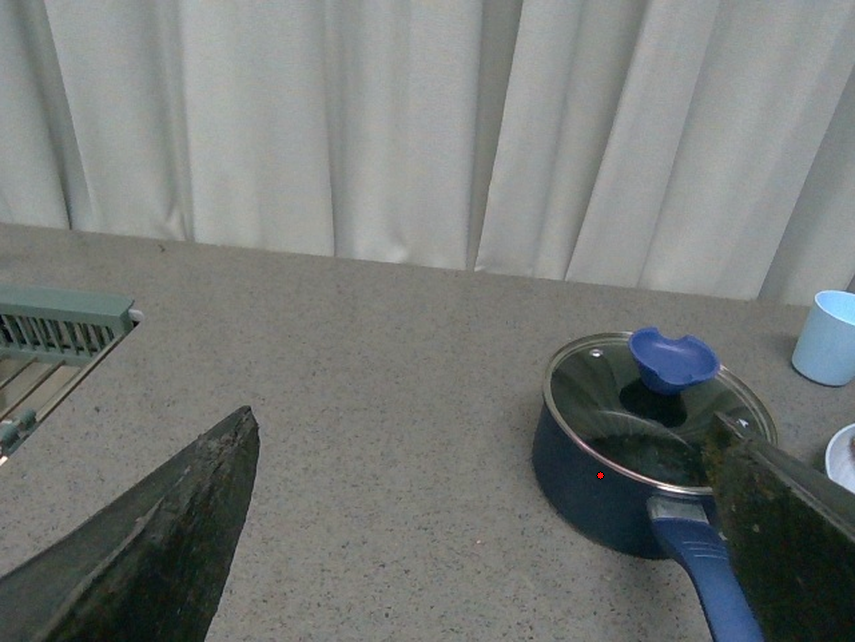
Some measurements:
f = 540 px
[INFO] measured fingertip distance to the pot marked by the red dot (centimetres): 29
